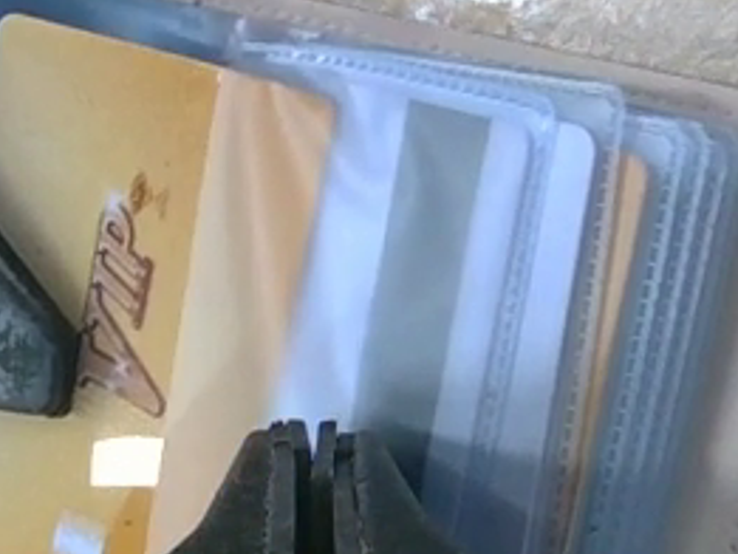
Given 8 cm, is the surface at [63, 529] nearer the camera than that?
No.

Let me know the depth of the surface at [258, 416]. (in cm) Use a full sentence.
The surface at [258, 416] appears at a camera distance of 16.6 cm.

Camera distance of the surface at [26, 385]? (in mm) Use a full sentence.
The surface at [26, 385] sits 174 mm from the camera.

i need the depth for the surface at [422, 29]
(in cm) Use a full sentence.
The surface at [422, 29] appears at a camera distance of 16.7 cm.

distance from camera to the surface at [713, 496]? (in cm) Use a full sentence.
The distance between the lens and the surface at [713, 496] is 14.5 cm.

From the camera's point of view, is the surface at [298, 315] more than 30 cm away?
No.

